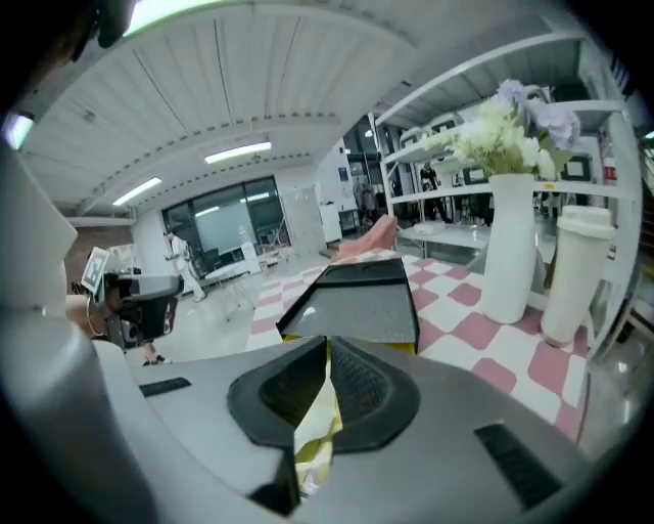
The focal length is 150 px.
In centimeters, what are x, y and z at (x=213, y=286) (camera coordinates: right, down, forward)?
(-325.7, 72.1, 371.9)

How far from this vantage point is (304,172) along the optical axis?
421.7 centimetres

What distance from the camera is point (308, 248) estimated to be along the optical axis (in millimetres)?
4395

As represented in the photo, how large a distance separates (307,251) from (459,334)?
430.0 centimetres

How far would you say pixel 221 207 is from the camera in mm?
3737

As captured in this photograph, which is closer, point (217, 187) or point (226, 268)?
point (226, 268)

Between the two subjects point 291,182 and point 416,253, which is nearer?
point 416,253

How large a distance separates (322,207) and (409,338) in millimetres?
4397

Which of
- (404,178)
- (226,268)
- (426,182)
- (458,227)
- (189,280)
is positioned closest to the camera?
(458,227)

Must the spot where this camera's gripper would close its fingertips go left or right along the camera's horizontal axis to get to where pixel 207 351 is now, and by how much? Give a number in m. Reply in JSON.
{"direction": "left", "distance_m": 1.377}

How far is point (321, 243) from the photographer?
4.494m

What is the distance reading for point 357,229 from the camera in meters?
5.121

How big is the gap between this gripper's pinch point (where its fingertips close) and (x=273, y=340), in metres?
0.256

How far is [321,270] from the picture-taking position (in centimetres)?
67.7

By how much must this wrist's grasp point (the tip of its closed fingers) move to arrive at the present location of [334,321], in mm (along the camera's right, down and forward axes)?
(16, 44, 128)

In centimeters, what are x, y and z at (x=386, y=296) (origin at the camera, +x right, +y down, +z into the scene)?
(10.4, 6.4, 26.3)

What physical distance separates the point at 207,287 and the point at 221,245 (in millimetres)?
1263

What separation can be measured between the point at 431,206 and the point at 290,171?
414.2cm

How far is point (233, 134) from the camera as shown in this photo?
189.8 centimetres

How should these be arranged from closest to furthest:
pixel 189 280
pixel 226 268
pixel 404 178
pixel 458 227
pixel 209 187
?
pixel 458 227
pixel 226 268
pixel 189 280
pixel 209 187
pixel 404 178

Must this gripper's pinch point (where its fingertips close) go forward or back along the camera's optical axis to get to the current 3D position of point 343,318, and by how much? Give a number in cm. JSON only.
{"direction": "forward", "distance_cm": 13.0}

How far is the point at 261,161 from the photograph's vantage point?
3684 mm

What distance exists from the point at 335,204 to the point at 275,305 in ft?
14.115

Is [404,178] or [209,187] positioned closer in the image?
[209,187]

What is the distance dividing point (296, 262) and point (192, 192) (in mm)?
3578

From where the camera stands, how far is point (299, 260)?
13.989 ft

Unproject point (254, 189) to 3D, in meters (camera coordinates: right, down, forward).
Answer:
(-2.134, -2.037, 3.983)
